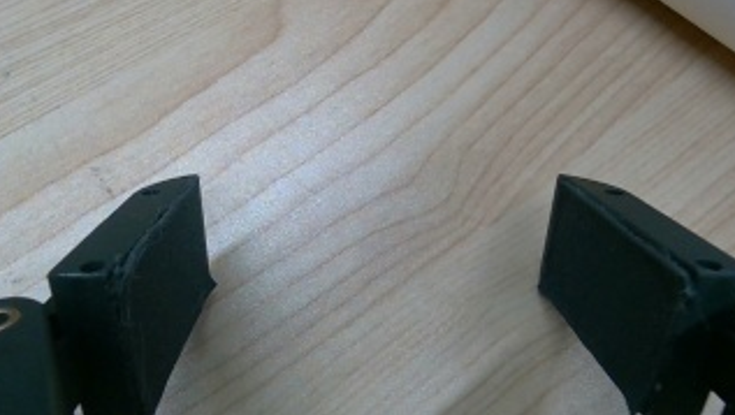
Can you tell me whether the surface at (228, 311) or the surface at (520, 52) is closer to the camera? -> The surface at (228, 311).
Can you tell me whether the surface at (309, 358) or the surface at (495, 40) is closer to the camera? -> The surface at (309, 358).
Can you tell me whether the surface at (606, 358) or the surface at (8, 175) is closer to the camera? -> The surface at (606, 358).
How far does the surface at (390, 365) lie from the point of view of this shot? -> 0.096 m.
